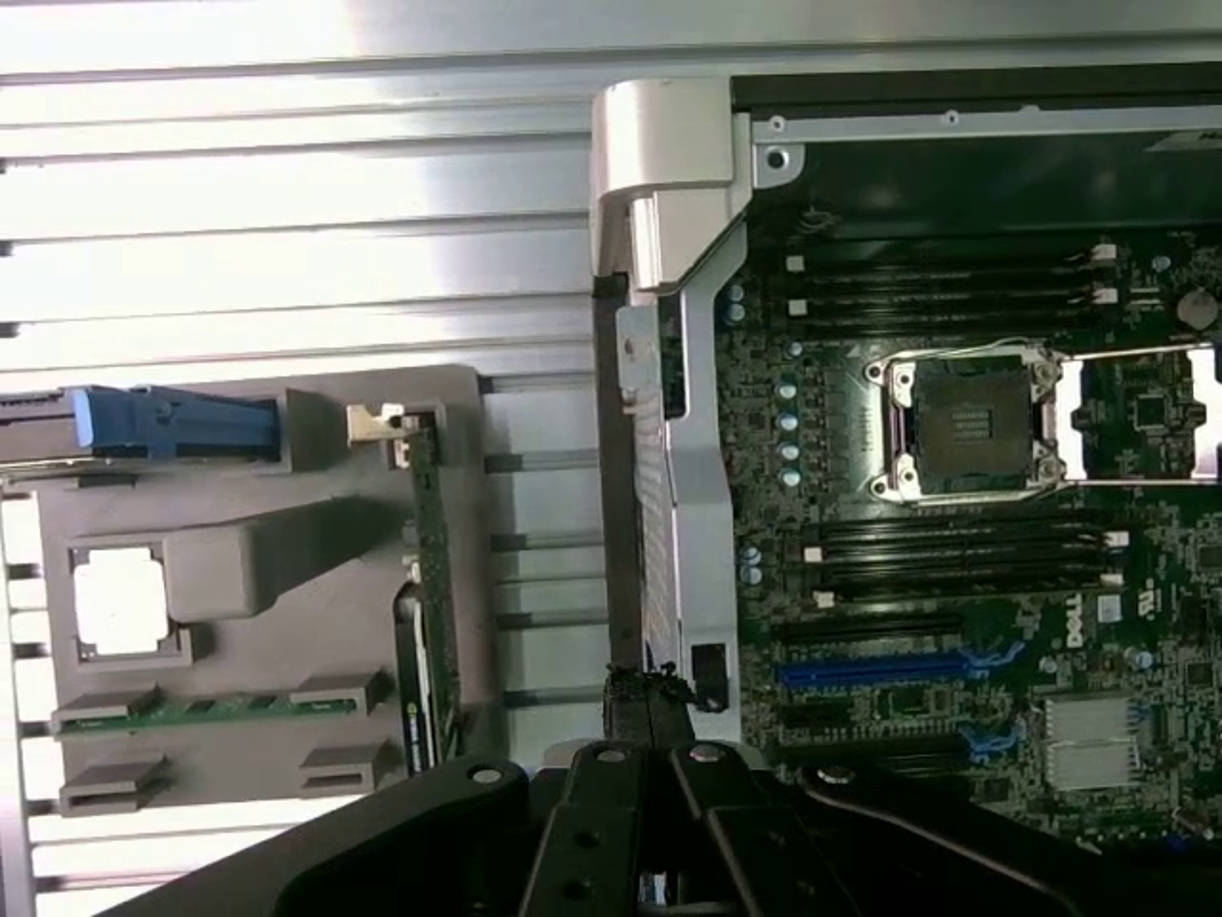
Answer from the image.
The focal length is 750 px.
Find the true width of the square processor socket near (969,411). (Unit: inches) About 3.1in, judging by the image.
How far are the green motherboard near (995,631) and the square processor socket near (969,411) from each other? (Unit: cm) ~10.9cm
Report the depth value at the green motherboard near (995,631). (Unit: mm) Somewhere near 367mm.
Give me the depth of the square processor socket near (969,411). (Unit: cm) The depth is 36.2cm.
